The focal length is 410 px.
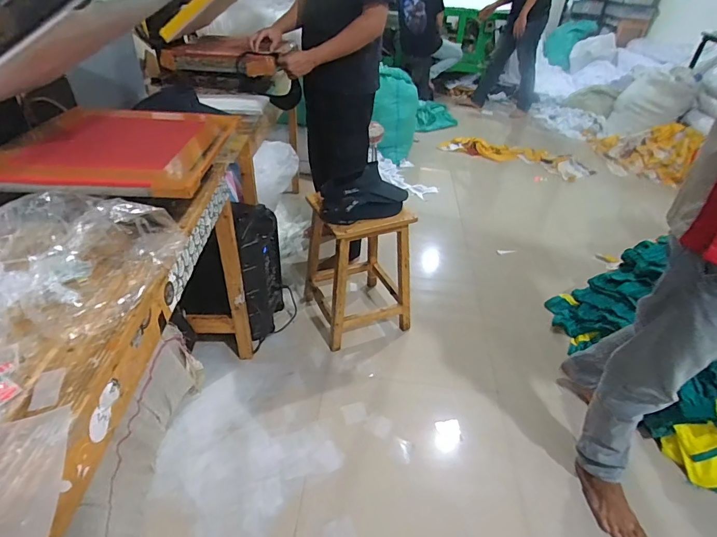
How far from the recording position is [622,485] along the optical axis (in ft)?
3.580

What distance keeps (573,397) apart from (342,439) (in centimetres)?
82.2

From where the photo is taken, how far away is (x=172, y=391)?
113.6 centimetres

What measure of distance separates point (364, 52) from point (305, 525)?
1454 mm

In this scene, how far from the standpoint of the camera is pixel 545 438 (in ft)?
4.163

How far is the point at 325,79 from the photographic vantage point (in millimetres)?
1539

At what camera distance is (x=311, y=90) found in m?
1.607

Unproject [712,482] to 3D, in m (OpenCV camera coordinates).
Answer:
(1.010, 0.612, 1.179)

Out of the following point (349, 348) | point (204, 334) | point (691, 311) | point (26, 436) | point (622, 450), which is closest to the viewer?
point (26, 436)

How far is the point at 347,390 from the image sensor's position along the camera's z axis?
1.436 metres

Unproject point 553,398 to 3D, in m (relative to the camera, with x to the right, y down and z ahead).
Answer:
(0.706, 0.471, 1.495)

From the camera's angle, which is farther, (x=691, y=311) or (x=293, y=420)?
(x=293, y=420)

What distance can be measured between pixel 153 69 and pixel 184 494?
1.472m

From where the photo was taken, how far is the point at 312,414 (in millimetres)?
1313

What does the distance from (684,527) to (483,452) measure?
0.527 metres

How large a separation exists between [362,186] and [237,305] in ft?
1.785

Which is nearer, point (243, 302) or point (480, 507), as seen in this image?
point (480, 507)

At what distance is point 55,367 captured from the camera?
504 mm

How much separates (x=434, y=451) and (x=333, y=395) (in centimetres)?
38.4

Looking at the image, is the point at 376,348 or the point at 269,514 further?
the point at 376,348

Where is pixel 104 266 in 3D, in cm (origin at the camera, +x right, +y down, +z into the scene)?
(-40.8, -0.4, 66.2)

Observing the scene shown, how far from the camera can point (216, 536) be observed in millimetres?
1039

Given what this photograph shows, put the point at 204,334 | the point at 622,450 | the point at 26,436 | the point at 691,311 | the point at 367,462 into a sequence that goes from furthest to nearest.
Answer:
the point at 204,334, the point at 367,462, the point at 622,450, the point at 691,311, the point at 26,436
